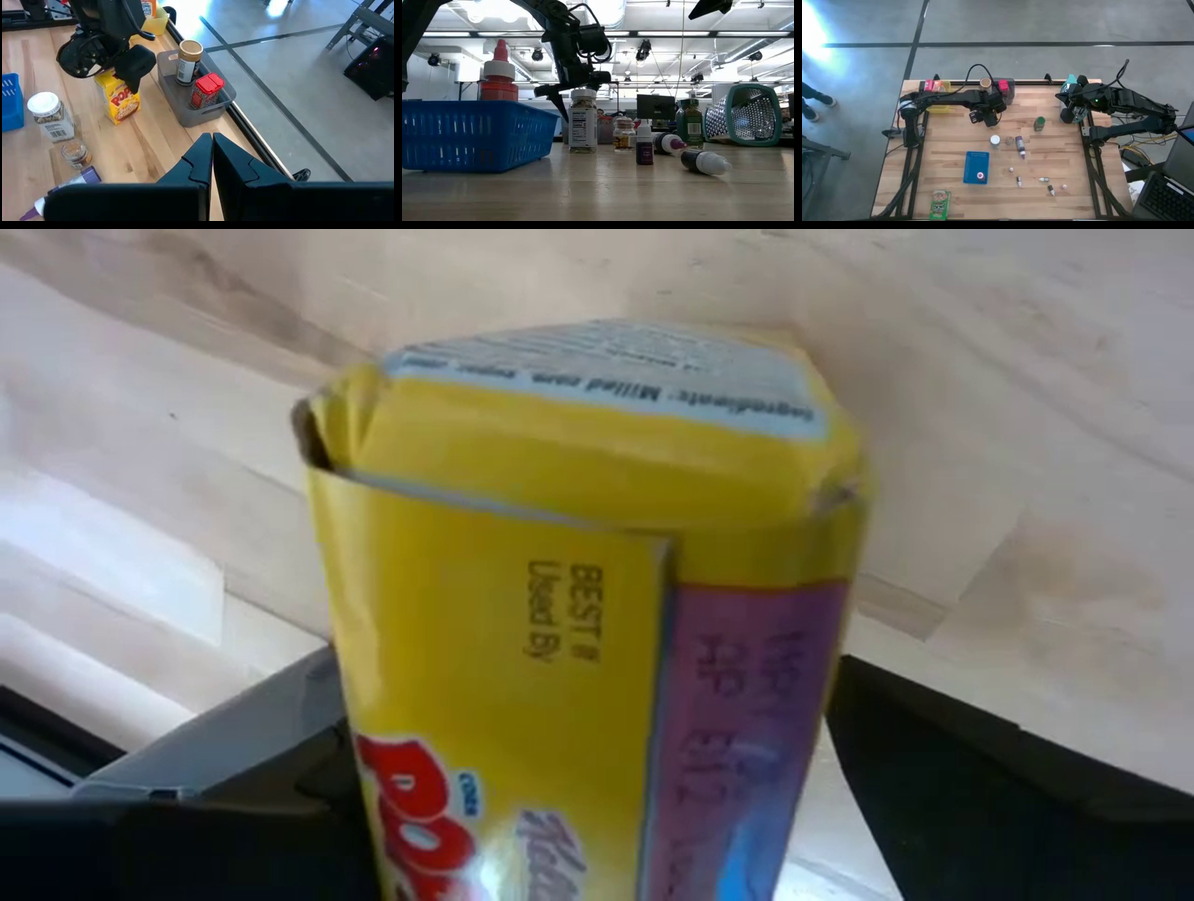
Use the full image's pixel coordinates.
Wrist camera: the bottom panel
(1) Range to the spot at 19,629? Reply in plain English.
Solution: The camera is separated from the spot at 19,629 by 0.278m.
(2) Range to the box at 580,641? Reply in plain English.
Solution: The camera is separated from the box at 580,641 by 0.052m.
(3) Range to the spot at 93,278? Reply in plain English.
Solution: The camera is separated from the spot at 93,278 by 0.190m.
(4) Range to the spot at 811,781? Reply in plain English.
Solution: The camera is separated from the spot at 811,781 by 0.189m.
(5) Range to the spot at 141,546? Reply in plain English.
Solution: The camera is separated from the spot at 141,546 by 0.233m.
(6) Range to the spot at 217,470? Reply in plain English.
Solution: The camera is separated from the spot at 217,470 by 0.207m.
